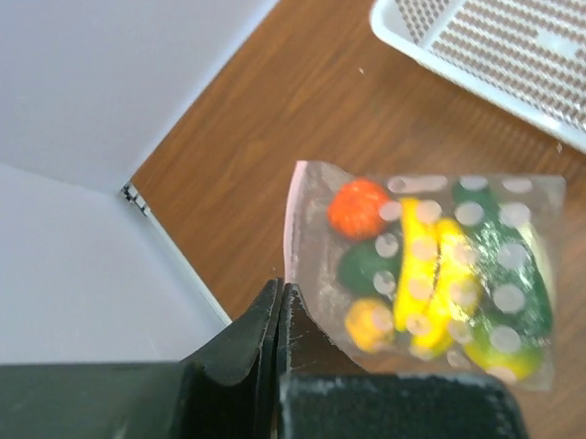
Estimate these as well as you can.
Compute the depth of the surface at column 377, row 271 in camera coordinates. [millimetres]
424 millimetres

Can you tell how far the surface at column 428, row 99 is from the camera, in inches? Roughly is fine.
20 inches

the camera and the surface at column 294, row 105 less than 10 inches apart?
No

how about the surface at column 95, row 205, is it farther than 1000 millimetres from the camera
No

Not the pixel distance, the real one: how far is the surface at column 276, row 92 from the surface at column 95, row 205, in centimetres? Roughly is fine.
35 centimetres

